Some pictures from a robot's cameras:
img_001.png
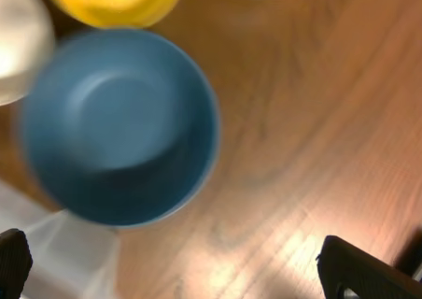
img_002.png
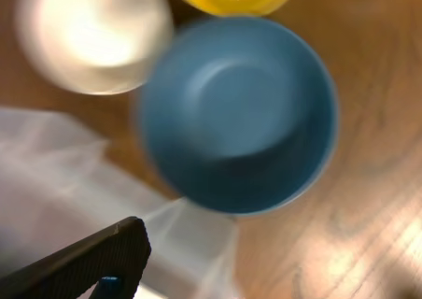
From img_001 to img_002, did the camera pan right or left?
left
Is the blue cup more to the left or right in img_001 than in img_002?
left
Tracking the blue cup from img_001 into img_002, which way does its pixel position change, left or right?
right
